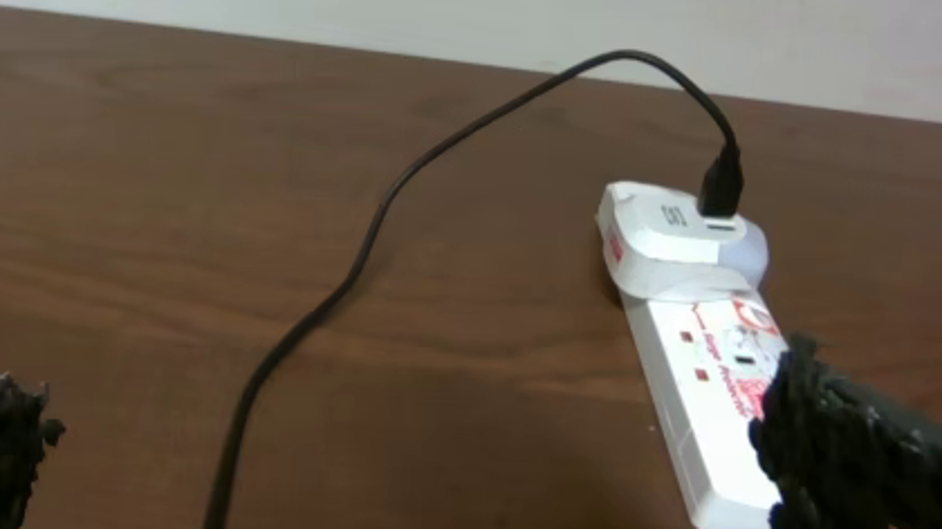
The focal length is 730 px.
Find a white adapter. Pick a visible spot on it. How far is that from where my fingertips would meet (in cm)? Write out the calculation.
Where the fingertips would meet: at (377, 441), depth: about 9.5 cm
White adapter: at (687, 263), depth: about 32.4 cm
Forward = object depth - fingertip depth = 32.4 - 9.5 = 22.9 cm
Right of the fingertips: about 13.8 cm
Down from the fingertips: about 0.5 cm
Total distance = sqrt(forward^2 + right^2 + down^2) = sqrt(22.9^2 + 13.8^2 + 0.5^2) = 26.7 cm
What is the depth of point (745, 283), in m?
0.33
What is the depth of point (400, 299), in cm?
35.5
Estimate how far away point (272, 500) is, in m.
0.26
